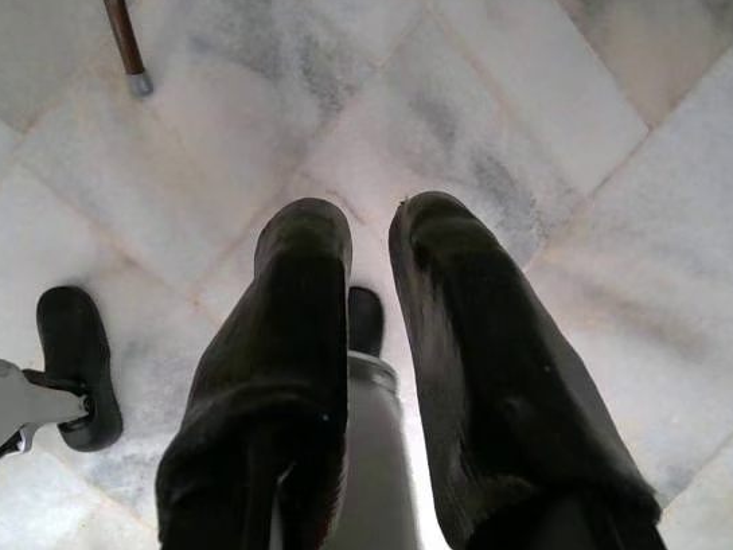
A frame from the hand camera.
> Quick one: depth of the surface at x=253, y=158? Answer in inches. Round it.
25 inches.
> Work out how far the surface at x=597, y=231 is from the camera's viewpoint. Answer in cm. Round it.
64 centimetres.
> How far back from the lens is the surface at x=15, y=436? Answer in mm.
441 millimetres.
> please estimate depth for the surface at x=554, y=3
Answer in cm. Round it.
63 centimetres.
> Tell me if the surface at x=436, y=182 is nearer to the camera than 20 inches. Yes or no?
No.
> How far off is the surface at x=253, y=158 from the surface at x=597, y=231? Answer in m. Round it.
0.41 metres.
